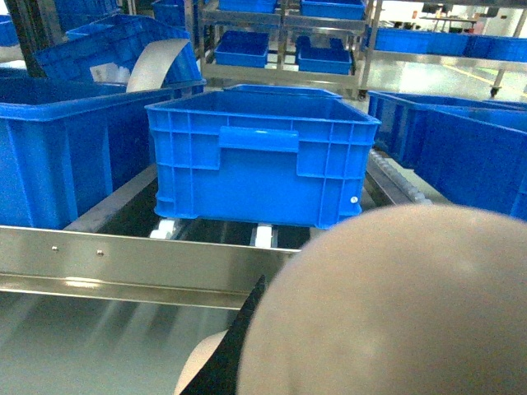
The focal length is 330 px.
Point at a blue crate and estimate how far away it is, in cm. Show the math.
Position in the image: (242, 156)
Edge pixels: (156, 150), (365, 165)
Apparent span = √((365 - 156)² + (165 - 150)²) = 210 px
True span ≈ 29.6 cm
Depth = focal length · true span / apparent span = 330 · 29.6 / 210 = 46.5 cm
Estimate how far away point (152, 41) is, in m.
0.84
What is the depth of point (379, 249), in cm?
7.2
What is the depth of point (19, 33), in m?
0.92
